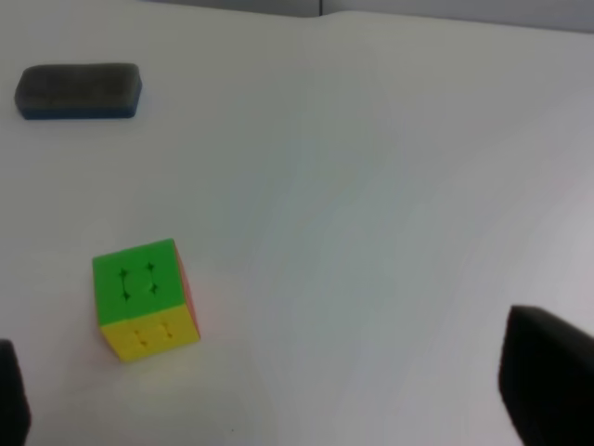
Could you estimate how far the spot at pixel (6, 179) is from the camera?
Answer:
The depth is 49.2 centimeters.
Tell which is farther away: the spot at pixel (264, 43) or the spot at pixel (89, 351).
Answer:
The spot at pixel (264, 43), I'd say.
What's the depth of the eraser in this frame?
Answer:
The eraser sits about 54.3 centimeters away.
